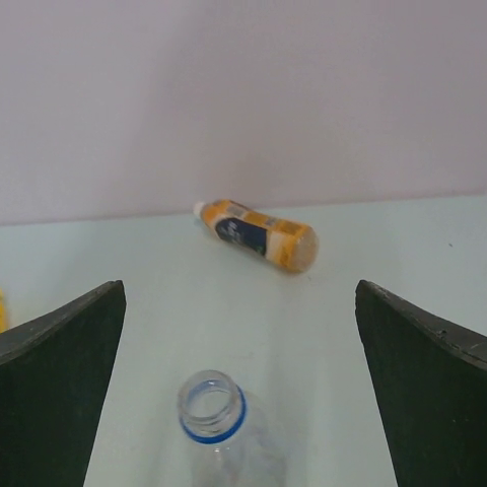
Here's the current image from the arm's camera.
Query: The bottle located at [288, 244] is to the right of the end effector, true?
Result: yes
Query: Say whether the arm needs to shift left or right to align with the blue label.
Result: left
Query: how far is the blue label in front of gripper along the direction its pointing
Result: 304 mm
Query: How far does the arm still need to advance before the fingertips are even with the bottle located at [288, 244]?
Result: 249 mm
